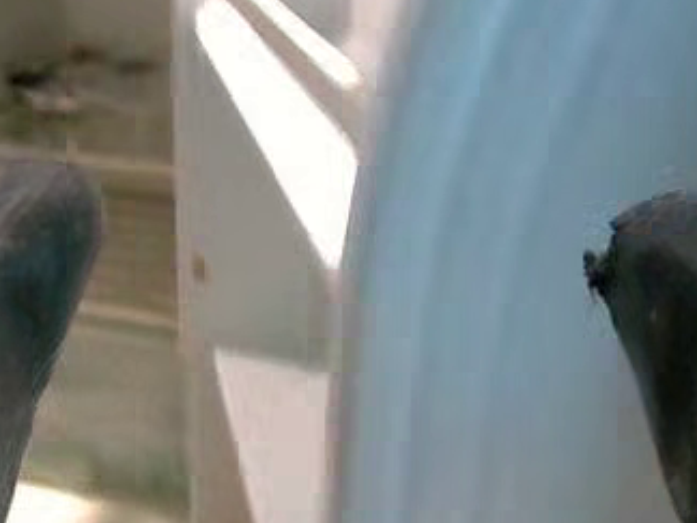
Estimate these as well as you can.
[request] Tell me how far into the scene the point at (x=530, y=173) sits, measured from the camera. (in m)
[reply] 0.147
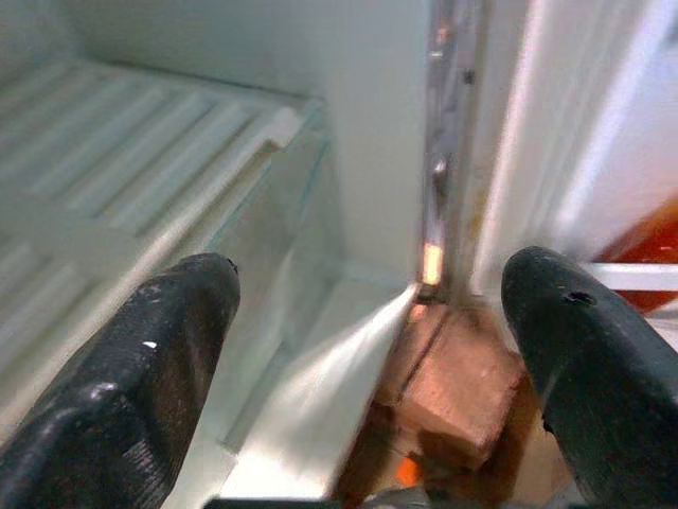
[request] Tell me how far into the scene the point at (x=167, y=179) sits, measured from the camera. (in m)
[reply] 0.256
